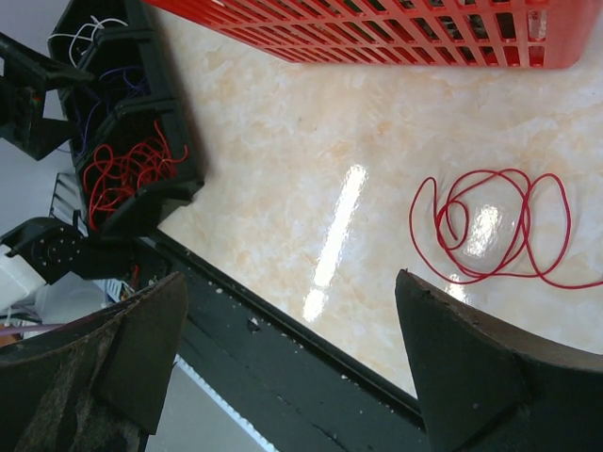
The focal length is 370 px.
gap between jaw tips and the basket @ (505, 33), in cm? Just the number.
18.9
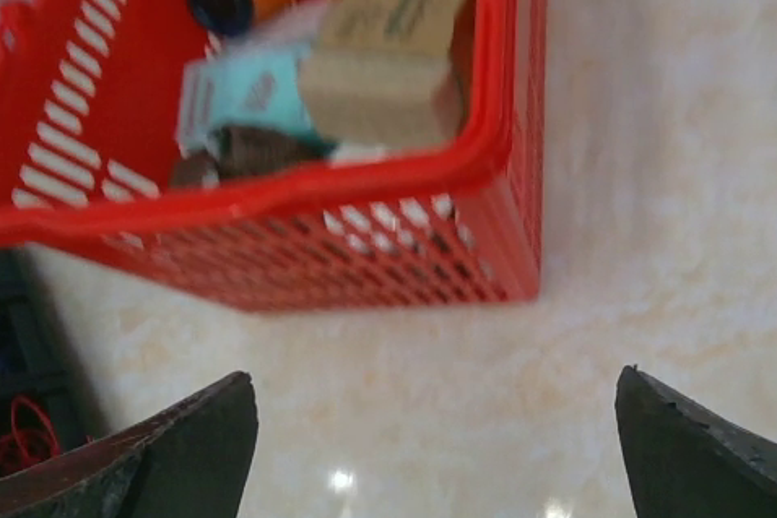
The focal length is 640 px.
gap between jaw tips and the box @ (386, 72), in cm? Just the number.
27.8
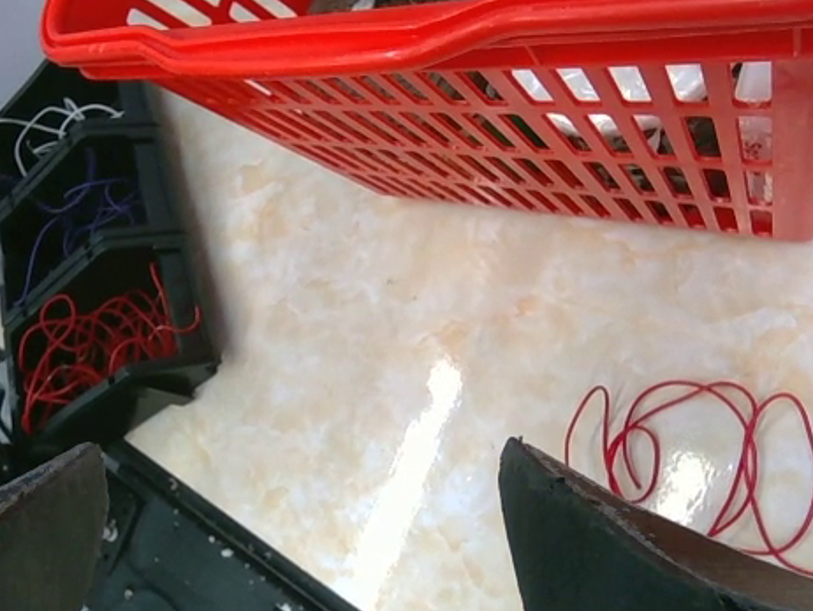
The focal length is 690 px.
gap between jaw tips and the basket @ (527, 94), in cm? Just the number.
15.6
